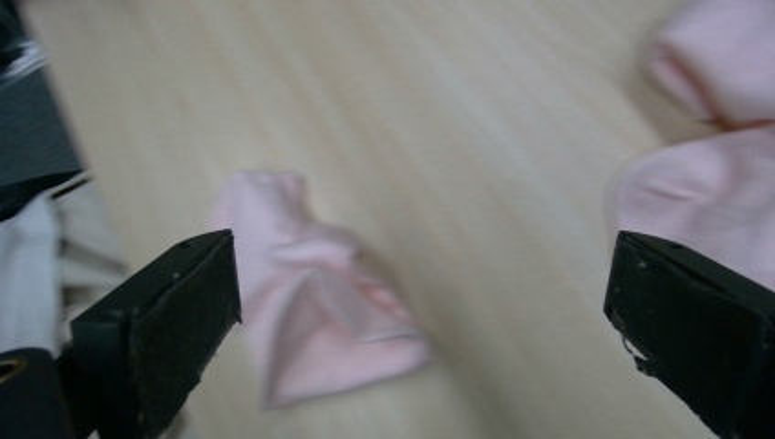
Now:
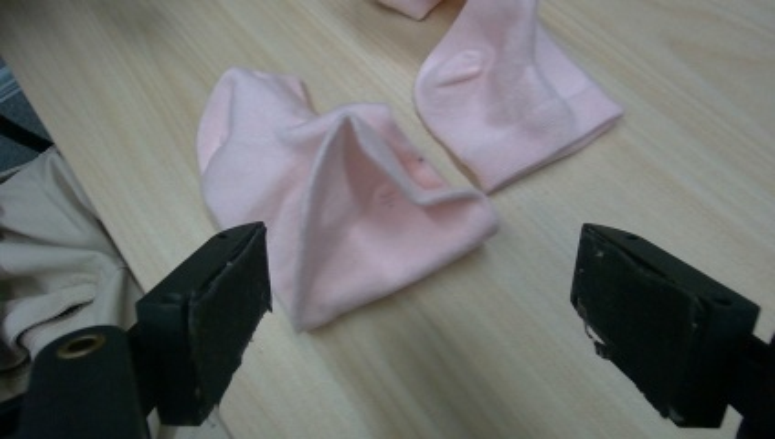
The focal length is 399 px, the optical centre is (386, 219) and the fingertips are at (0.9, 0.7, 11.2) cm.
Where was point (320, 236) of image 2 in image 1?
[284, 349]
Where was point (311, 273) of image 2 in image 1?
[277, 370]
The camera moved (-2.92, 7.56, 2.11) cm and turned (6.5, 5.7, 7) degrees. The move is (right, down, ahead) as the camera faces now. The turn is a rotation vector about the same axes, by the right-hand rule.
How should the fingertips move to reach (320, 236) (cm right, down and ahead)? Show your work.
Match in image 1: (284, 349)
Lens distortion: small
Corrected for the turn = (284, 349) rotated by (-6.5, -5.7, -7) degrees = (256, 421)
Disparity in y = 421 − 236 = 185 px
Pixels from centre = 421 − 219 = 202 px
Depth = (focal length × move down − pixels from centre × move ahead) ÷ disparity = (399 × 7.56 − 202 × 2.11) ÷ 185 = (3016.44 − 426.22) ÷ 185 = 2590.22 ÷ 185 = 14.0 cm
Right of the camera = (x − centre x) × depth ÷ focal length = (320 − 386) × 14.0 ÷ 399 = -2.3 cm
Down from the camera = (y − centre y) × depth ÷ focal length = (236 − 219) × 14.0 ÷ 399 = 0.6 cm
Offset = (right, down, depth) − fingertips = (-2.3, 0.6, 14.0) − (0.9, 0.7, 11.2) = (-3.2, -0.1, 2.8) cm
Would closing now pinch that exact spot? no
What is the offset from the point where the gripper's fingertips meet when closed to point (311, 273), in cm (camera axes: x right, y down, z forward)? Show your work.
Match in image 1: (277, 370)
Lens distortion: small
Corrected for the turn = (277, 370) rotated by (-6.5, -5.7, -7) degrees = (250, 446)
Disparity in y = 446 − 273 = 173 px
Pixels from centre = 446 − 219 = 227 px
Depth = (focal length × move down − pixels from centre × move ahead) ÷ disparity = (399 × 7.56 − 227 × 2.11) ÷ 173 = (3016.44 − 478.97) ÷ 173 = 2537.47 ÷ 173 = 14.7 cm
Right of the camera = (x − centre x) × depth ÷ focal length = (311 − 386) × 14.7 ÷ 399 = -2.8 cm
Down from the camera = (y − centre y) × depth ÷ focal length = (273 − 219) × 14.7 ÷ 399 = 2.0 cm
Offset = (right, down, depth) − fingertips = (-2.8, 2.0, 14.7) − (0.9, 0.7, 11.2) = (-3.7, 1.3, 3.5) cm
Would closing now pinch that exact spot? no
